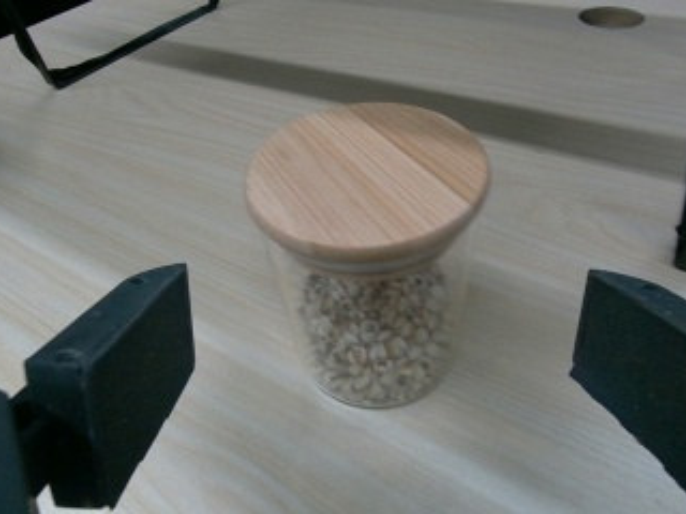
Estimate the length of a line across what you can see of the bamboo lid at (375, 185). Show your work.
True span: about 6.3 cm
Edges: (246, 192), (488, 179)
Apparent span = sqrt((488 - 246)^2 + (192 - 179)^2) = 242 px
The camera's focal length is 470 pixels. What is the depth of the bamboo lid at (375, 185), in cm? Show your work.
Depth = focal length * true span / apparent span = 470 * 6.3 / 242 = 12.2 cm
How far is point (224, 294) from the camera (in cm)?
21.3
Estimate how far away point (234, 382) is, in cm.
18.1
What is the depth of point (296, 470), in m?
0.156
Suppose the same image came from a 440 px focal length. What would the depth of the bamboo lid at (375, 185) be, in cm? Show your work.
Depth = focal length * true span / apparent span = 440 * 6.3 / 242 = 11.5 cm
